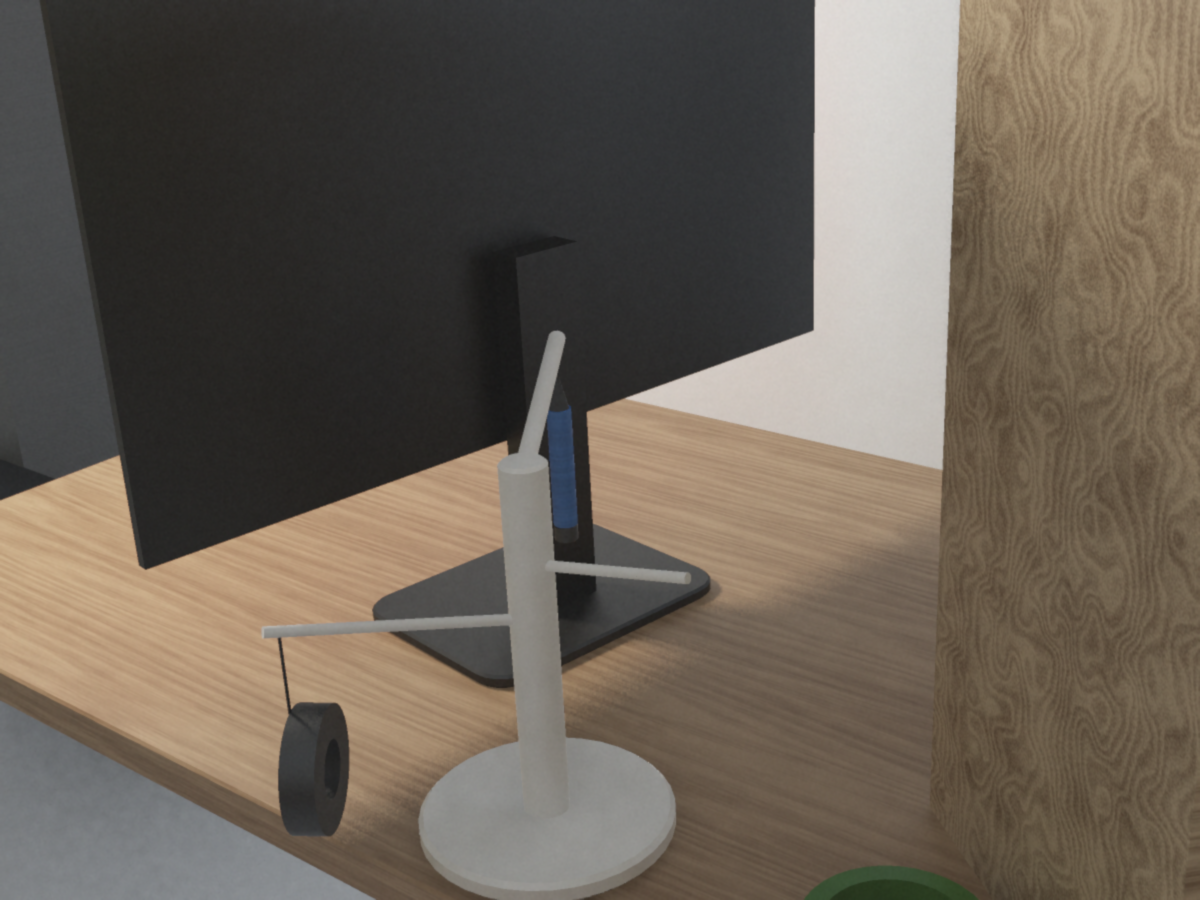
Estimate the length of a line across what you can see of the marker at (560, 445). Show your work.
True size ≈ 11.0 cm
Edge pixels: (556, 376), (566, 543)
Apparent size = √((566 − 556)² + (543 − 376)²) = 167 px
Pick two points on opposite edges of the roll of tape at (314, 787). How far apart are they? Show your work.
True size ≈ 6.9 cm
Edge pixels: (314, 702), (314, 835)
Apparent size = 835 − 702 = 133 px
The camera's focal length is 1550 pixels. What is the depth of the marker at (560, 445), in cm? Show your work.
Depth = focal length × true size ÷ apparent size = 1550 × 11.0 ÷ 167 = 102.1 cm
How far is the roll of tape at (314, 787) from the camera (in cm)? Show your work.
Depth = focal length × true size ÷ apparent size = 1550 × 6.9 ÷ 133 = 80.4 cm
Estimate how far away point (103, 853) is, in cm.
225.3
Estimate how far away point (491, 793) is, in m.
0.922
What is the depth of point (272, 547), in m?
1.293
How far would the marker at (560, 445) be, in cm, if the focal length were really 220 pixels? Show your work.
Depth = focal length × true size ÷ apparent size = 220 × 11.0 ÷ 167 = 14.5 cm
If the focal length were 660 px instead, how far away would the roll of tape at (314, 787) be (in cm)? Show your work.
Depth = focal length × true size ÷ apparent size = 660 × 6.9 ÷ 133 = 34.2 cm
